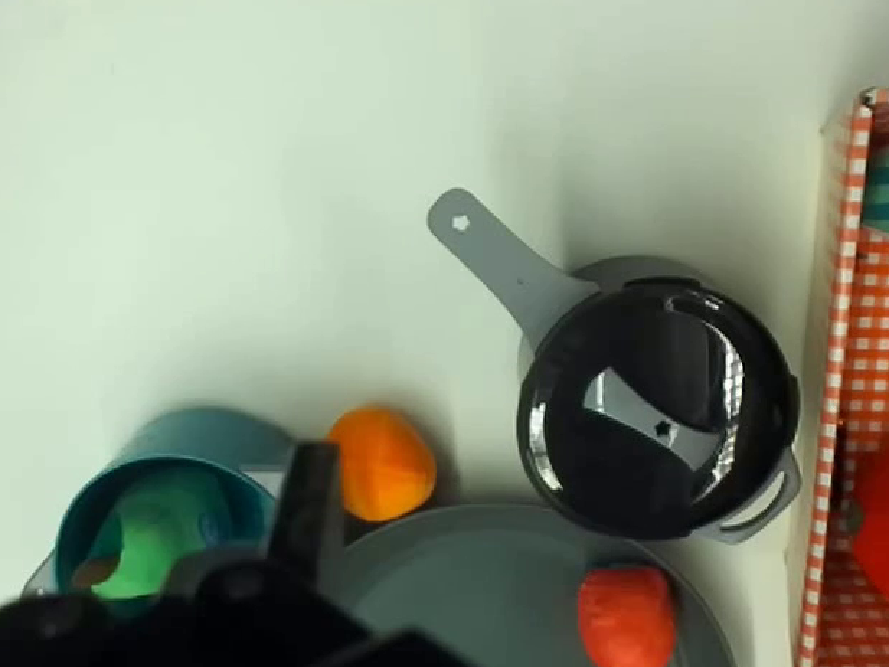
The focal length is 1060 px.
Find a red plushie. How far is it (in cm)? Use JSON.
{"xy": [627, 608], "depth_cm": 51.5}
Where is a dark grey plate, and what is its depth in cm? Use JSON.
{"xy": [467, 572], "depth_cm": 55.7}
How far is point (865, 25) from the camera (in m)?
0.486
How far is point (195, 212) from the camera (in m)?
0.518
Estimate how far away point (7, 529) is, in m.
0.568
